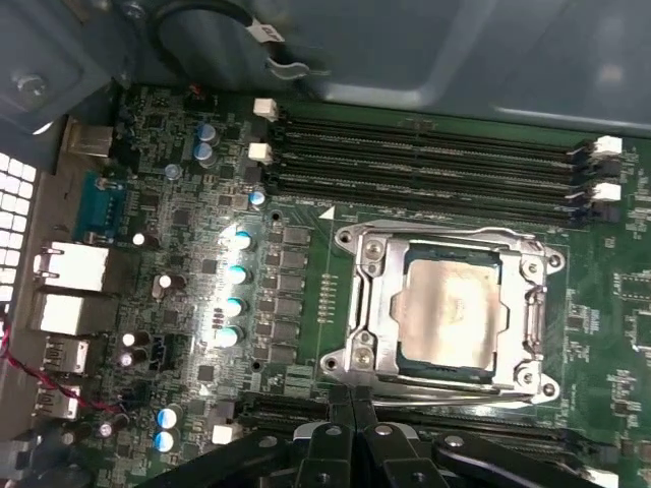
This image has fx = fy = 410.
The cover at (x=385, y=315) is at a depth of 17.0 centimetres.
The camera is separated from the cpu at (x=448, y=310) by 16.9 centimetres.
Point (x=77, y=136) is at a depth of 16.0 centimetres.
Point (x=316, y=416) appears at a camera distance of 16.6 centimetres.
